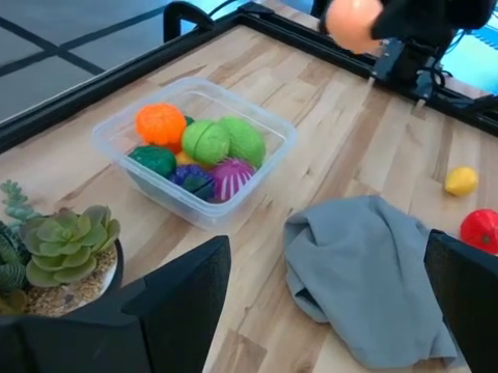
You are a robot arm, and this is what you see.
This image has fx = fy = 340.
To reach the grey cloth at (355,242) from the image centre, should the gripper move away from or towards the image's right edge?
Answer: towards
If grasping right here misses the yellow lemon at (461,184), should the retry be further to the left or right in the camera view?
Answer: right
